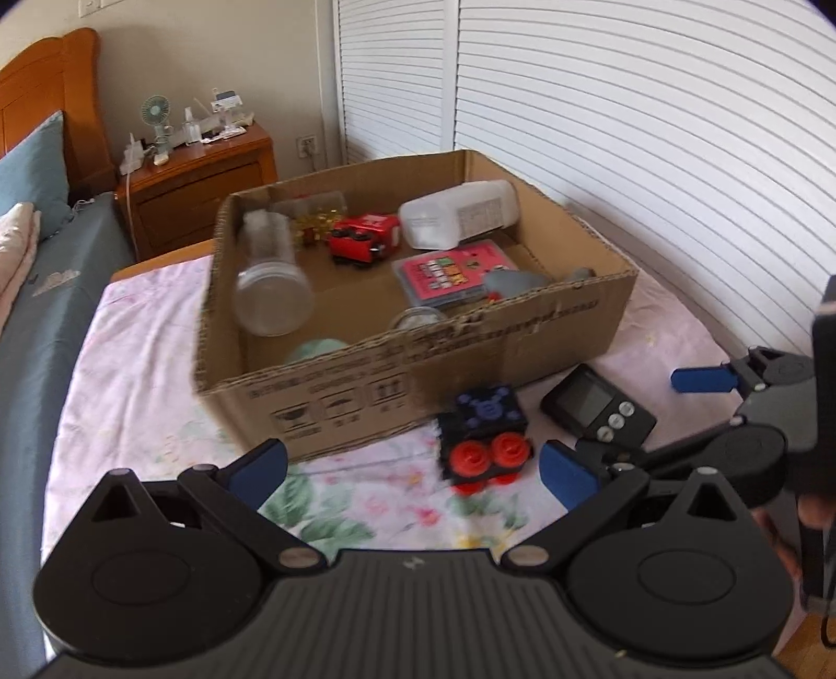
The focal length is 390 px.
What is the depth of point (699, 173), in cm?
33.4
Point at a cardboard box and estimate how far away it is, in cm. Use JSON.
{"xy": [364, 392], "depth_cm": 18.9}
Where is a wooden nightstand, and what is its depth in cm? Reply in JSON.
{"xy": [175, 199], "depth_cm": 87.5}
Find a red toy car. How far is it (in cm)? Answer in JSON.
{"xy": [367, 239], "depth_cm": 30.1}
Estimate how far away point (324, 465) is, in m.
0.213
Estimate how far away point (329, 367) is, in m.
0.168
